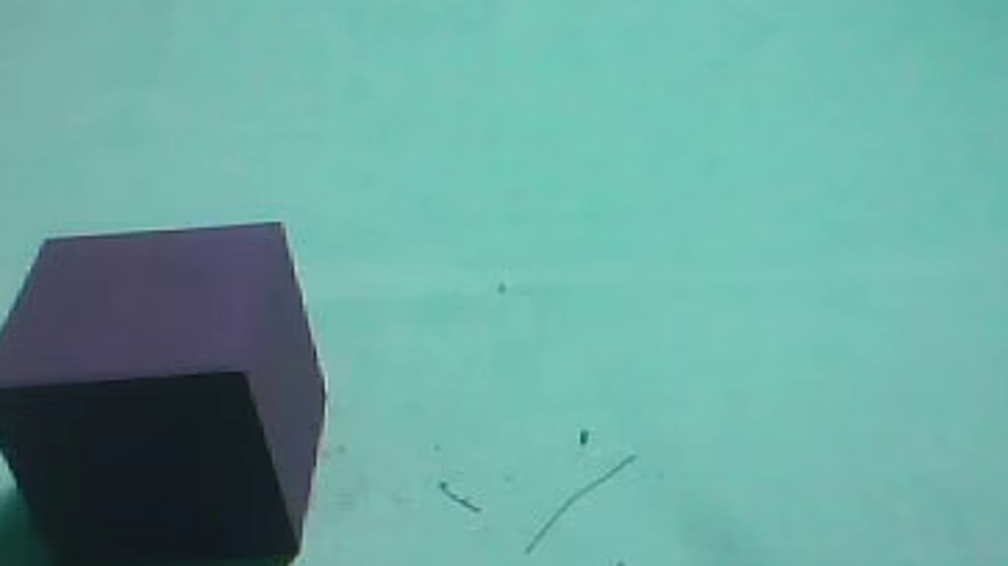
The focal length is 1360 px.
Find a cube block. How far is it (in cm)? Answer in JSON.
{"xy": [154, 375], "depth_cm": 27.3}
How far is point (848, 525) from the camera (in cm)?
30.5
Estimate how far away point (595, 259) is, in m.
0.390
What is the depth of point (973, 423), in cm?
32.8
